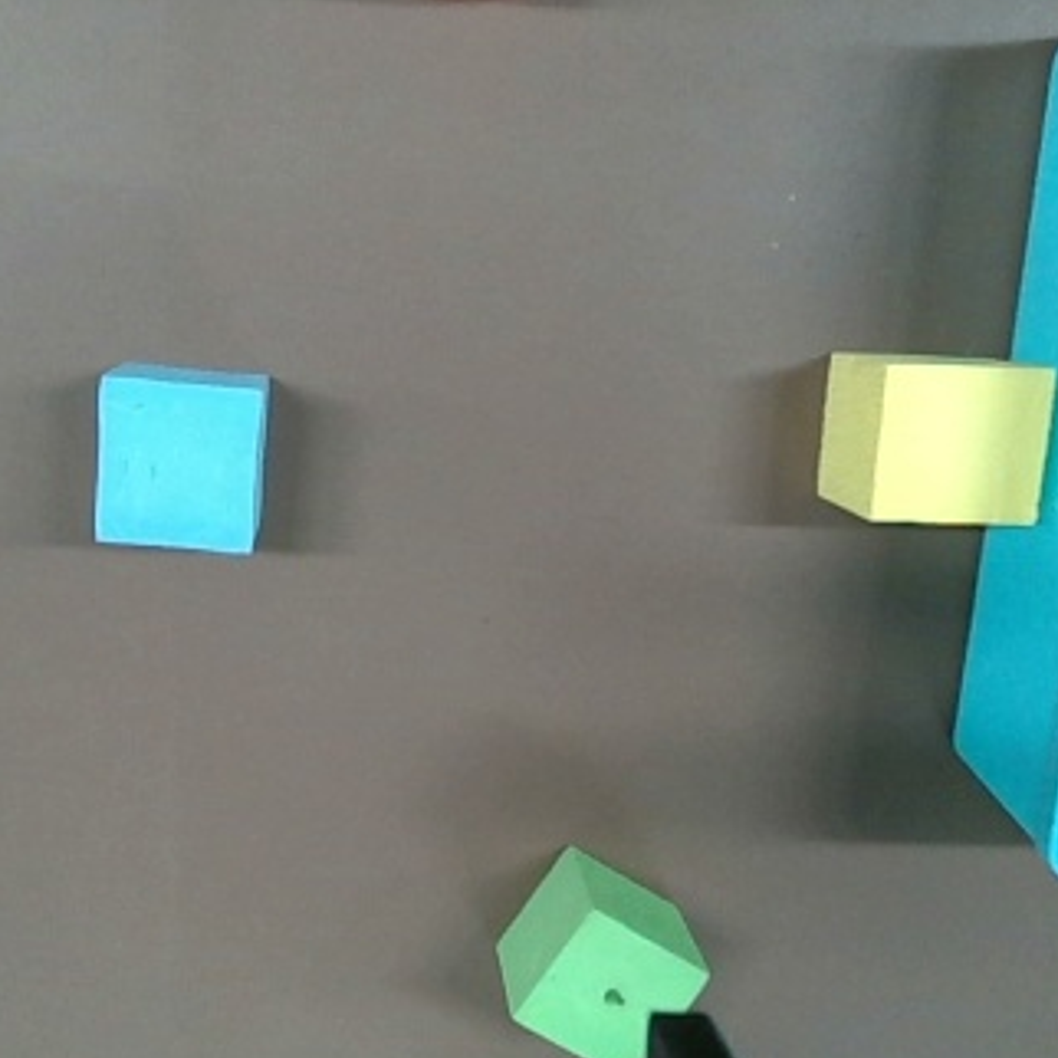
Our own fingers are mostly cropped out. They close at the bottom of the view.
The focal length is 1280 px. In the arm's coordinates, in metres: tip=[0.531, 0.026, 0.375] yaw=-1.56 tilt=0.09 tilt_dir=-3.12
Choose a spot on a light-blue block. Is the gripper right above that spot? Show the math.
Light-blue block: pixel (179, 432)
Going straight down, the gripper lands at: (330, 531)
Offset right in the picture ≈ -0.053 m
Offset up in the picture ≈ 0.048 m
Picture right, in the arm's axes = (cos(yaw), sin(yaw)) = (cos(-1.56), sin(-1.56)) = (0.011, -1.000)
Picture up, in the arm's axes = (-sin(yaw), cos(yaw)) = (1.000, 0.011)
Move = offset right · picture right + offset up · picture up = -0.053 · (0.011, -1.000) + 0.048 · (1.000, 0.011) = (0.047, 0.054) m
Goal = tip + move = (0.531, 0.026) + (0.047, 0.054) = (0.578, 0.080) m
Length of the move = √(0.047² + 0.054²) = 0.072 m
Lined up (within 0.02 m)? 0.072 ≥ 0.02, so no
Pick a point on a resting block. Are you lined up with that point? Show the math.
Resting block: pixel (596, 951)
Going straight down, the gripper lands at: (330, 531)
Offset right in the picture ≈ 0.107 m
Offset up in the picture ≈ -0.166 m
Picture right, in the arm's axes = (cos(yaw), sin(yaw)) = (cos(-1.56), sin(-1.56)) = (0.011, -1.000)
Picture up, in the arm's axes = (-sin(yaw), cos(yaw)) = (1.000, 0.011)
Move = offset right · picture right + offset up · picture up = 0.107 · (0.011, -1.000) + (-0.166) · (1.000, 0.011) = (-0.165, -0.109) m
Goal = tip + move = (0.531, 0.026) + (-0.165, -0.109) = (0.366, -0.083) m
Length of the move = √((-0.165)² + (-0.109)²) = 0.198 m
Lined up (within 0.02 m)? 0.198 ≥ 0.02, so no
